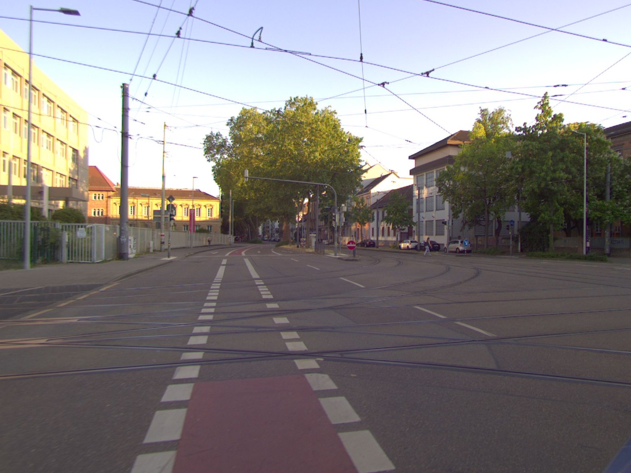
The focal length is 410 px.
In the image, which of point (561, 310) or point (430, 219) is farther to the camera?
point (430, 219)

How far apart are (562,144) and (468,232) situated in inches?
1020

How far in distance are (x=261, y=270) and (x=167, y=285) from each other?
6414 mm

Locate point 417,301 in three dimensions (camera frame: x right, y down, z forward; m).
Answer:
(2.47, 1.50, 9.75)

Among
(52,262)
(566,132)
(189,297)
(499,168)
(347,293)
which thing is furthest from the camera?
(499,168)

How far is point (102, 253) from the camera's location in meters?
21.9

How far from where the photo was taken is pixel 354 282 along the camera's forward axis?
46.2 ft

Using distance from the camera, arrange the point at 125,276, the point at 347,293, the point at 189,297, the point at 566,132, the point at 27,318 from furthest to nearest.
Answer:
the point at 566,132, the point at 125,276, the point at 347,293, the point at 189,297, the point at 27,318

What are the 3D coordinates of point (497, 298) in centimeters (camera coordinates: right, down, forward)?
(464, 152, 1028)

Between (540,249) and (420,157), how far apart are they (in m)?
30.0

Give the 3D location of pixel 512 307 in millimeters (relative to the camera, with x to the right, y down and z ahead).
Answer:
(4338, 1505, 8883)

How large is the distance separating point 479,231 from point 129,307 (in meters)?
58.4

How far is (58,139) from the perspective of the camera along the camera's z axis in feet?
194

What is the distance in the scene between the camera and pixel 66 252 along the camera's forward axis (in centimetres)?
2036

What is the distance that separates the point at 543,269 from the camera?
2070 cm

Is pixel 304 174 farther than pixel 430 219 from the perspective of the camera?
No

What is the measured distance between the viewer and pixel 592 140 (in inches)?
1320

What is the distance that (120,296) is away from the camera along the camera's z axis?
34.6 ft

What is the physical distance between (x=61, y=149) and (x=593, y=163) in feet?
228

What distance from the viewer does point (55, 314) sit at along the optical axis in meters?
8.04

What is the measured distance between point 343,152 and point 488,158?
15183 mm

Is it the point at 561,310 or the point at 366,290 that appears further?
the point at 366,290

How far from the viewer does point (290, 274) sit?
16995mm
